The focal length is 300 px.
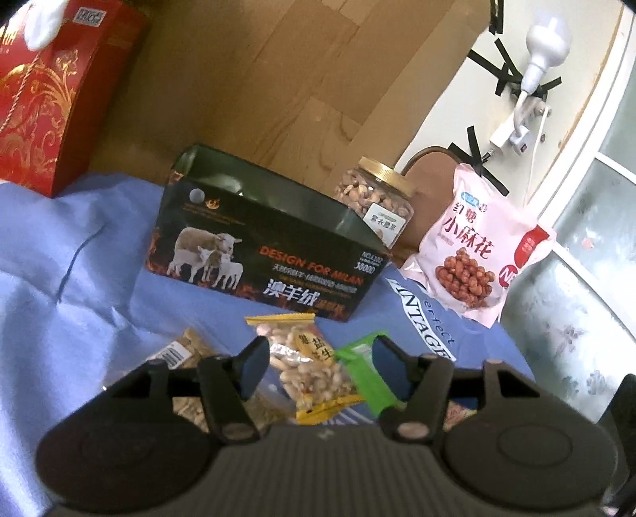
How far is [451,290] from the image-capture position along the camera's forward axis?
49.1cm

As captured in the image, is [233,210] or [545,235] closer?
[233,210]

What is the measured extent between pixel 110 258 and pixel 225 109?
0.793 feet

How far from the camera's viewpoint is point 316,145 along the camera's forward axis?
0.389 meters

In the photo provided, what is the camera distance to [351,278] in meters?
0.267

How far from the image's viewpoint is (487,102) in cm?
40.8

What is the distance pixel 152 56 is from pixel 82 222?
0.224 m

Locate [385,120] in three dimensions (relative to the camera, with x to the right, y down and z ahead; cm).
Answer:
(8.9, -22.4, 38.9)

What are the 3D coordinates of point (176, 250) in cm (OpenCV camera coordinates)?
(-11.2, -1.7, 20.2)

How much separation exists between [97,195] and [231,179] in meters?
0.150

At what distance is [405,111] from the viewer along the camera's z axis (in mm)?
387

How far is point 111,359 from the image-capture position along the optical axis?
128mm

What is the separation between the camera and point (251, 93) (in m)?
0.314

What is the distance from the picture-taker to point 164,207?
18.4 cm

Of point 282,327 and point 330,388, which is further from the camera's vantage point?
point 282,327

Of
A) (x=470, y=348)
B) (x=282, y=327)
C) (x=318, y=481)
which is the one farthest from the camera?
(x=470, y=348)

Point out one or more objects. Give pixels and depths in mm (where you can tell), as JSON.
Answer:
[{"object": "barcoded packet", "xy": [187, 350], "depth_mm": 158}, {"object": "blue cloth", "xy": [60, 259]}, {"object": "clear peanut packet", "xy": [306, 370]}, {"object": "green packet", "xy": [364, 374]}, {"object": "pink snack bag", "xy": [477, 255], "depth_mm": 454}, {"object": "red gift box", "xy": [52, 100]}]

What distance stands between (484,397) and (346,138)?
397mm
